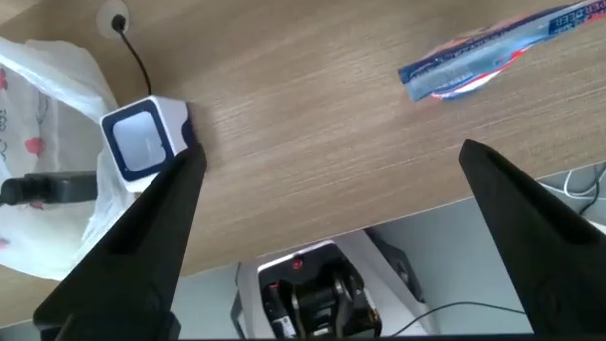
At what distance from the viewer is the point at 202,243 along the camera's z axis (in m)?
0.464

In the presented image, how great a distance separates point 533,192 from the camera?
0.283 feet

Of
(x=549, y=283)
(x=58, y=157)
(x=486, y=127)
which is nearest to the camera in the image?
(x=549, y=283)

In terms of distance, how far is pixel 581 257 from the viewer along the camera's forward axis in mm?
69

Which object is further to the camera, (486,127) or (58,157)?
(58,157)

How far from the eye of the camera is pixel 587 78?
1.196 ft

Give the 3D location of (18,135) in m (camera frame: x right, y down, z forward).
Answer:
(-0.426, -0.053, 0.488)

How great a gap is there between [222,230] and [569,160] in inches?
17.21

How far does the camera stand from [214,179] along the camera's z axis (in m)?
0.457

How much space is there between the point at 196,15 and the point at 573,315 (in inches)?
19.70

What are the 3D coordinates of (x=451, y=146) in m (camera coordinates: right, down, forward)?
(0.180, -0.030, 0.392)

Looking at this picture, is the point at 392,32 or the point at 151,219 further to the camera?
the point at 392,32

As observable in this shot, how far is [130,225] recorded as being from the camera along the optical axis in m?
0.082

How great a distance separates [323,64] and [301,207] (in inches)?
7.44

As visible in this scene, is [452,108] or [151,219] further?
[452,108]

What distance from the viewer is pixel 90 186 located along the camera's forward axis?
0.438 meters

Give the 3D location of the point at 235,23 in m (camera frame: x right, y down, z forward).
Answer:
(-0.091, -0.200, 0.441)

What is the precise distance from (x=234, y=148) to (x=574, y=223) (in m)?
0.406

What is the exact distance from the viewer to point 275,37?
43.0cm

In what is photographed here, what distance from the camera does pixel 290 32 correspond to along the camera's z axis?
42.6 centimetres

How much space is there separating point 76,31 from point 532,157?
66.2 centimetres

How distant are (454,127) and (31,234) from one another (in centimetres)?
56.8

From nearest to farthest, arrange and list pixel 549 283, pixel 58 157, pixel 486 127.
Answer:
pixel 549 283, pixel 486 127, pixel 58 157
